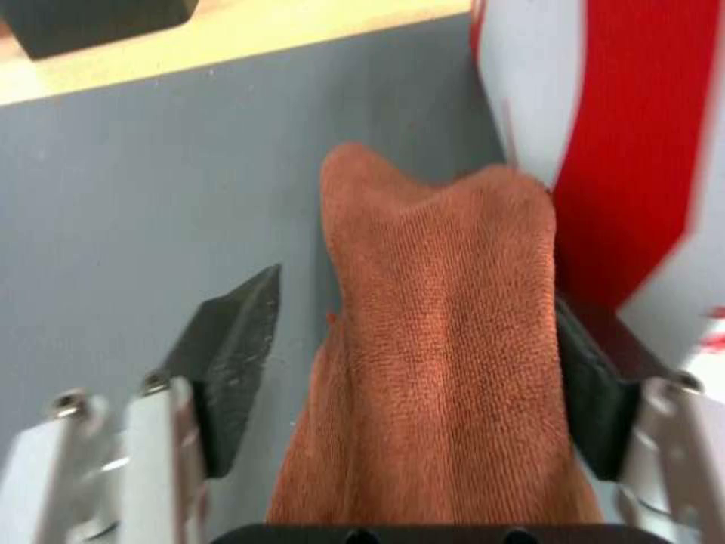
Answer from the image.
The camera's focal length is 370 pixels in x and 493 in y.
closest between pixel column 81, row 103 and pixel column 237, row 121	Pixel column 237, row 121.
pixel column 522, row 149 range from camera	18.4 cm.
which farther pixel column 328, row 85 or pixel column 28, row 391	Pixel column 328, row 85.
